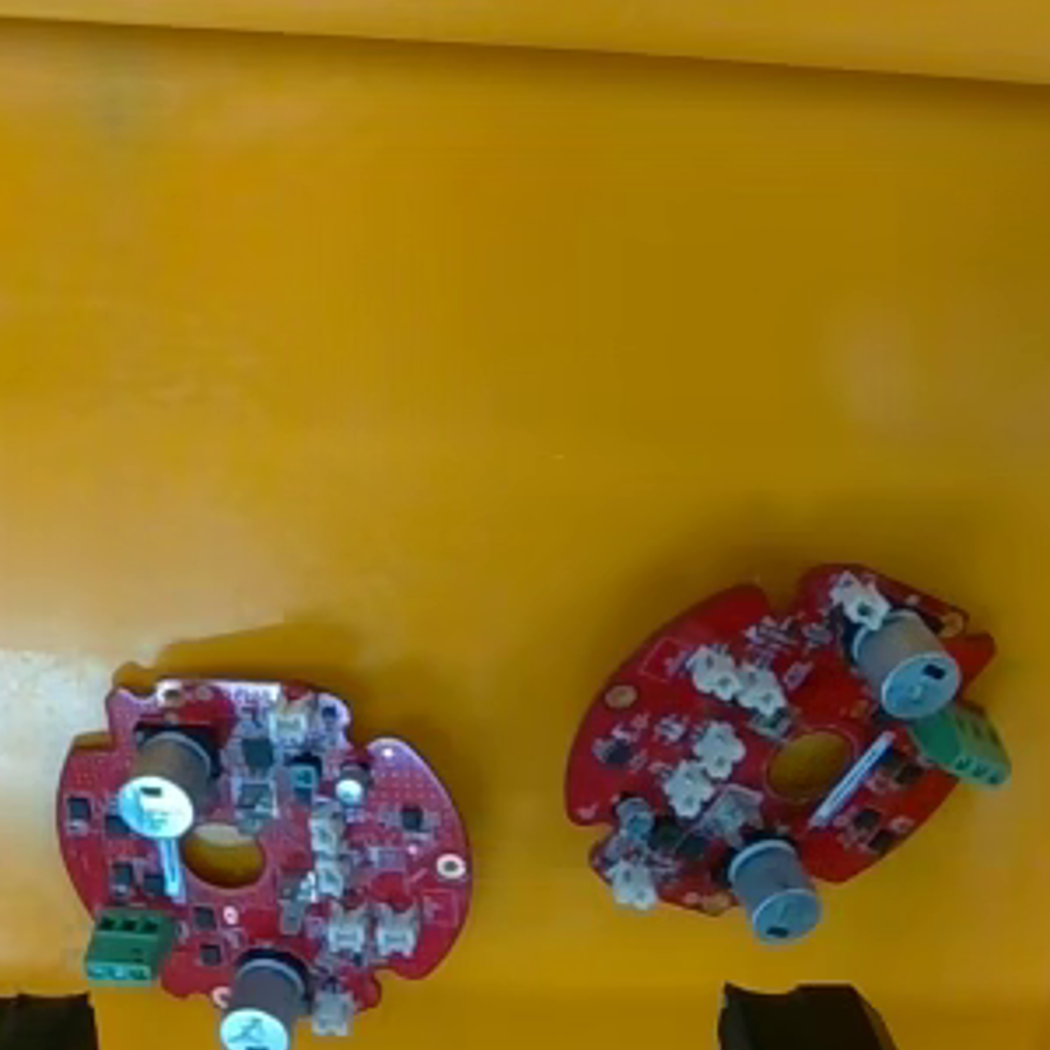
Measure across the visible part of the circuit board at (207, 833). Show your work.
Actual size ≈ 8.9 cm
Endpoints: (62, 798), (467, 897)
Size in the image = sqrt((467 - 62)^2 + (897 - 798)^2) = 417 px
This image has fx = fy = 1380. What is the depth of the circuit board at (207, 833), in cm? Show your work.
Depth = focal length * actual size / size in the image = 1380 * 8.9 / 417 = 29.5 cm
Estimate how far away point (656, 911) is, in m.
0.315
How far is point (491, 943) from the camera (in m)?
0.318
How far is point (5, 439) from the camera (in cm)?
26.6
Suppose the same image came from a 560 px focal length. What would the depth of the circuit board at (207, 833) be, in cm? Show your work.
Depth = focal length * actual size / size in the image = 560 * 8.9 / 417 = 12.0 cm
